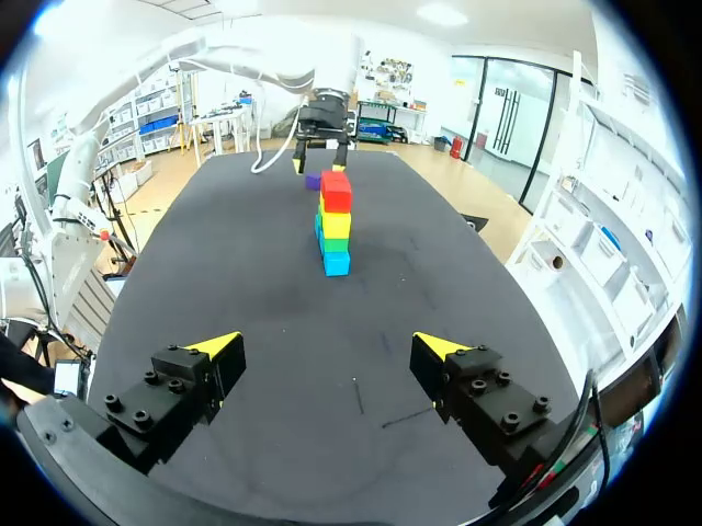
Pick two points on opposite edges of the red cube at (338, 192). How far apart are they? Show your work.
True span ≈ 3.4 cm
Edges: (321, 192), (351, 192)
Span in the image = 351 − 321 = 30 px
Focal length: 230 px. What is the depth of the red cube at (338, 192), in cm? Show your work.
Depth = focal length × true span / span in the image = 230 × 3.4 / 30 = 26.1 cm
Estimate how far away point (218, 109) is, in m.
2.073
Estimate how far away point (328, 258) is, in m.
0.301
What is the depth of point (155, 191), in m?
2.107
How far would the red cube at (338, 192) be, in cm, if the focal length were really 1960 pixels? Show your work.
Depth = focal length × true span / span in the image = 1960 × 3.4 / 30 = 222.1 cm
